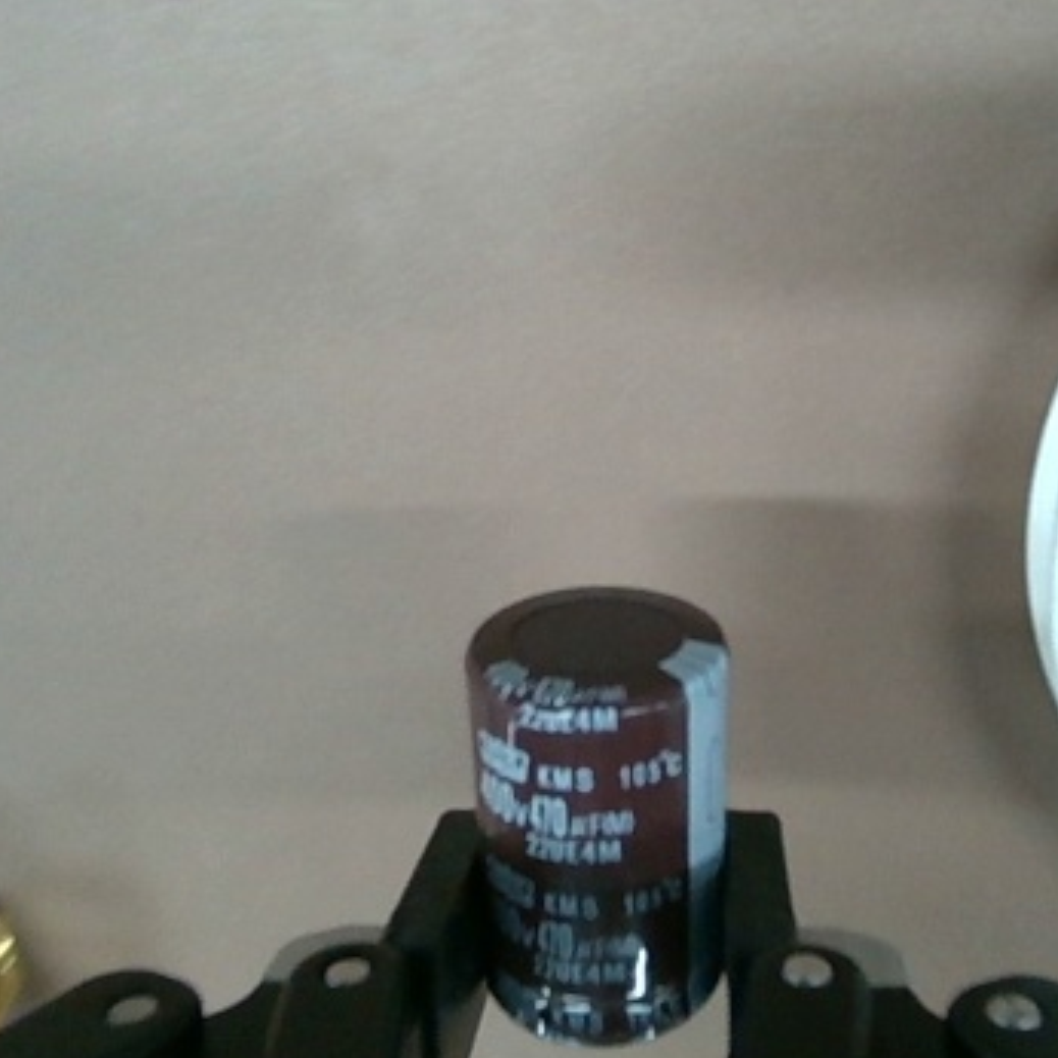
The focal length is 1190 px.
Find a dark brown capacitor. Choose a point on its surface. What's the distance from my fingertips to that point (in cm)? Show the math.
Where the fingertips would meet: at (605, 923), depth ≈ 16.4 cm
Dark brown capacitor: at (597, 784), depth ≈ 12.6 cm
Ahead = object depth - fingertip depth = 12.6 - 16.4 = -3.8 cm
Right of the fingertips ≈ 0.2 cm
Down from the fingertips ≈ -2.9 cm
Straight-line distance = √(ahead² + right² + down²) = √((-3.8)² + 0.2² + (-2.9)²) = 4.8 cm
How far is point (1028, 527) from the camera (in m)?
0.186
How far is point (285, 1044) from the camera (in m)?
0.107
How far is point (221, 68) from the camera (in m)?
0.188
